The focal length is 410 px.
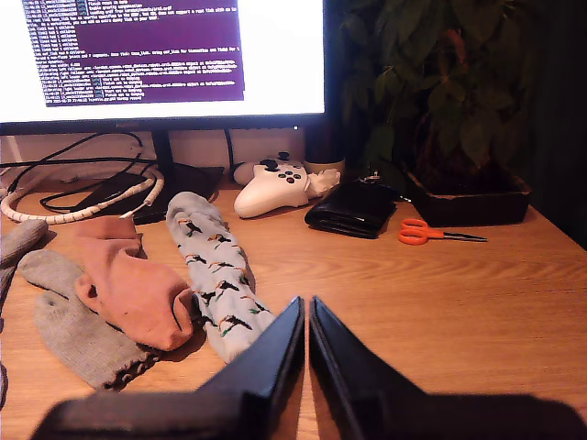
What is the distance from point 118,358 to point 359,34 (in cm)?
43.9

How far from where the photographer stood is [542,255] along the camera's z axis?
1.407 ft

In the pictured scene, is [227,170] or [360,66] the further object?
[227,170]

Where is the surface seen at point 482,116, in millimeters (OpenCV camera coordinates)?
(209, -120, 477)

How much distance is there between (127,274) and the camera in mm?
365

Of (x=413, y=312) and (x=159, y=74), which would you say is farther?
(x=159, y=74)

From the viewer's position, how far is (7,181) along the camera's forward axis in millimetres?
662

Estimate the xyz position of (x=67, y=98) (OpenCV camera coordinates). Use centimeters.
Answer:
(-30.9, -16.4, 55.5)

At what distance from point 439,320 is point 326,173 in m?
0.29

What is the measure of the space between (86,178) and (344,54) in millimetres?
480

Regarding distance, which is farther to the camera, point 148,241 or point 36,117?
point 36,117

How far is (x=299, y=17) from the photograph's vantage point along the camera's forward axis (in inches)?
19.58

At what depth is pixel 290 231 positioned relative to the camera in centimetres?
50.7

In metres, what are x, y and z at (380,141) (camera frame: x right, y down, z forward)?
(0.110, -0.110, 0.568)

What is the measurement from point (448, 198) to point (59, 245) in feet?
1.51

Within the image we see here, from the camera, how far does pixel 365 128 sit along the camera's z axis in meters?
0.59

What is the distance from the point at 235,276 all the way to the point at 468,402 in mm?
317

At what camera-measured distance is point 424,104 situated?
0.52 metres

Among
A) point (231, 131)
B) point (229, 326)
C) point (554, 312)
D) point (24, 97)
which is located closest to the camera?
point (229, 326)

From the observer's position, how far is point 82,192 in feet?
2.16

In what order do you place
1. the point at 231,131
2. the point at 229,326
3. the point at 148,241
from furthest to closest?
the point at 231,131
the point at 148,241
the point at 229,326

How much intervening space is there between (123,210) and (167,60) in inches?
8.16

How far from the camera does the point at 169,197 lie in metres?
0.60
